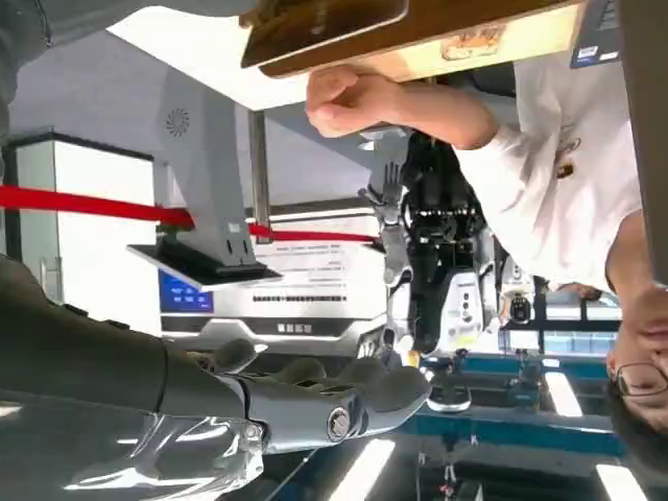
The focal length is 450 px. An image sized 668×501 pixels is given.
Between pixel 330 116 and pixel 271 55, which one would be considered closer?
pixel 271 55

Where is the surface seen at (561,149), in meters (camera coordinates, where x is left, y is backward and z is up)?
(-0.389, -0.802, 0.173)

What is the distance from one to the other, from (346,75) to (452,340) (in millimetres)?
1731

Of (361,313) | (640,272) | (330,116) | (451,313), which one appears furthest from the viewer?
(361,313)

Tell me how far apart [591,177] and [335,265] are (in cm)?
675.9

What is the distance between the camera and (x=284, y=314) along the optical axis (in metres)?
7.795

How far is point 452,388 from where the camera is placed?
2.168 m

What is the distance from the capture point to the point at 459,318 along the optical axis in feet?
6.687

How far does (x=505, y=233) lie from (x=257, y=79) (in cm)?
54.4

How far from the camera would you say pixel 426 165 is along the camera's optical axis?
82.14 inches

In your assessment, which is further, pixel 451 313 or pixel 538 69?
pixel 451 313

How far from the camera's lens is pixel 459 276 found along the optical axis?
203.7 centimetres

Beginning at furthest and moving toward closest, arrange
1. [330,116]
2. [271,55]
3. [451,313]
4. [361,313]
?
[361,313], [451,313], [330,116], [271,55]

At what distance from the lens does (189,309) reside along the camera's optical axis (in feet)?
26.951

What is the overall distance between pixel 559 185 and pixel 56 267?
312.4 cm

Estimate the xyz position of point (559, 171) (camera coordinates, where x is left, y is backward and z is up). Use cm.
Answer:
(-38.3, -79.3, 13.4)

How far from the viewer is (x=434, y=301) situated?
201.3cm

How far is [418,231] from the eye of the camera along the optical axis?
2063 mm

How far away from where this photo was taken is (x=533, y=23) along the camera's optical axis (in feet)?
1.510

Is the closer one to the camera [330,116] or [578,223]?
[330,116]

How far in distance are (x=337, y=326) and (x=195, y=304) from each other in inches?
107.23

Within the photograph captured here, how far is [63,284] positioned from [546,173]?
3.085m

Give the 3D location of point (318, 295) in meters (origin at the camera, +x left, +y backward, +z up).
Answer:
(0.265, -7.587, -0.764)
